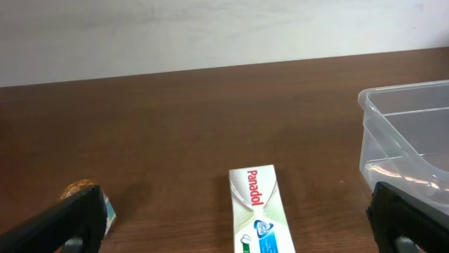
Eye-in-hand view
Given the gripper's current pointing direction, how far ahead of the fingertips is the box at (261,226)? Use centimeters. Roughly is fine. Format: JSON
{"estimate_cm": 10}

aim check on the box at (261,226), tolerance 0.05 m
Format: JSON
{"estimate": false}

